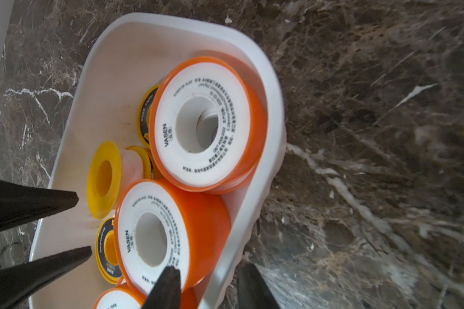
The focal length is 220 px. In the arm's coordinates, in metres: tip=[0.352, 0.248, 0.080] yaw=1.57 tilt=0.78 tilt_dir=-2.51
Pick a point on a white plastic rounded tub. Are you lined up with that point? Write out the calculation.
White plastic rounded tub: at (146, 43)
Where the gripper would land if it went straight down: (213, 273)
Offset right in the picture ≈ -0.064 m
Offset up in the picture ≈ 0.131 m
Picture right, in the arm's axes = (cos(yaw), sin(yaw)) = (cos(1.57), sin(1.57)) = (0.001, 1.000)
Picture up, in the arm's axes = (-sin(yaw), cos(yaw)) = (-1.000, 0.001)
Move = offset right × picture right + offset up × picture up = -0.064 × (0.001, 1.000) + 0.131 × (-1.000, 0.001) = (-0.131, -0.064) m
Target = tip + move = (0.352, 0.248) + (-0.131, -0.064) = (0.221, 0.184) m
Length of the move = √((-0.131)² + (-0.064)²) = 0.146 m
Lined up (within 0.02 m)? 0.146 ≥ 0.02, so no
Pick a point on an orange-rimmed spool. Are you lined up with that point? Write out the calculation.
Orange-rimmed spool: at (208, 118)
Where the gripper would land if it went straight down: (213, 273)
Offset right in the picture ≈ -0.016 m
Offset up in the picture ≈ 0.074 m
Picture right, in the arm's axes = (cos(yaw), sin(yaw)) = (cos(1.57), sin(1.57)) = (0.001, 1.000)
Picture up, in the arm's axes = (-sin(yaw), cos(yaw)) = (-1.000, 0.001)
Move = offset right × picture right + offset up × picture up = -0.016 × (0.001, 1.000) + 0.074 × (-1.000, 0.001) = (-0.074, -0.016) m
Target = tip + move = (0.352, 0.248) + (-0.074, -0.016) = (0.278, 0.232) m
Length of the move = √((-0.074)² + (-0.016)²) = 0.076 m
Lined up (within 0.02 m)? 0.076 ≥ 0.02, so no
